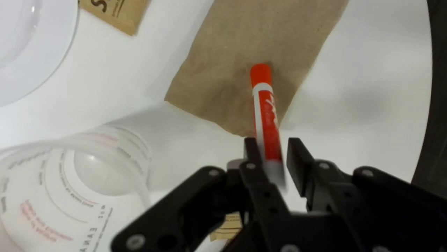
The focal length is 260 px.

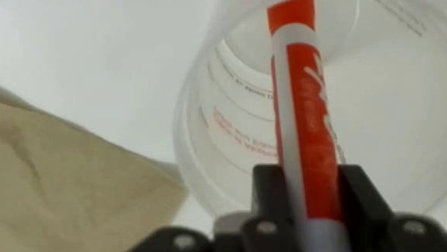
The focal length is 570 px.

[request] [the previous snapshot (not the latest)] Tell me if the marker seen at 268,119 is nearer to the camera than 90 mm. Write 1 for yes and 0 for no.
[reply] 0
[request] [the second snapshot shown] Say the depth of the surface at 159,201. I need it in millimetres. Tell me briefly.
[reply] I'd estimate 306 mm.
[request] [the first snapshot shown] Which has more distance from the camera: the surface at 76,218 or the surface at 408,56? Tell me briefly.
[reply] The farther one is the surface at 408,56.
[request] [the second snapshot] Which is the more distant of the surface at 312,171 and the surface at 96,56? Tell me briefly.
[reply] The surface at 96,56, it's more distant.
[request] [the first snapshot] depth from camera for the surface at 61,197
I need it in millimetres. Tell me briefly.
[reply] Roughly 197 mm from the viewpoint.
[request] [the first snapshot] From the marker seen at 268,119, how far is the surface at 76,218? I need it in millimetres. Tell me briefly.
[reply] The distance is about 159 mm.
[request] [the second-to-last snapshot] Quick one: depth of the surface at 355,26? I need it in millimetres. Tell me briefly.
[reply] Looks like 240 mm.
